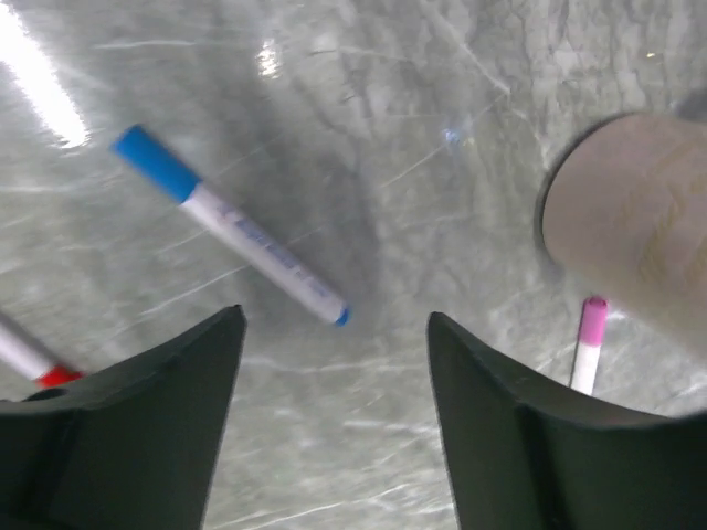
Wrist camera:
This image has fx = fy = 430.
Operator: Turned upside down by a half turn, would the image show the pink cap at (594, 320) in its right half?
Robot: no
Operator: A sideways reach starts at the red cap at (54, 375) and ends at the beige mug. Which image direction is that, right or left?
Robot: right
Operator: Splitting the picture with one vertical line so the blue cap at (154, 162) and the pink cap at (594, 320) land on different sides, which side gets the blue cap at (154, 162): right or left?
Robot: left
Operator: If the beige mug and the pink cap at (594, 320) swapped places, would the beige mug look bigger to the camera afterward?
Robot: no
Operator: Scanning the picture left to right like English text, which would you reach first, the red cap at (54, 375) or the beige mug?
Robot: the red cap
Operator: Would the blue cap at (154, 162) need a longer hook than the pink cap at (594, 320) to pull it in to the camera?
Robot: no
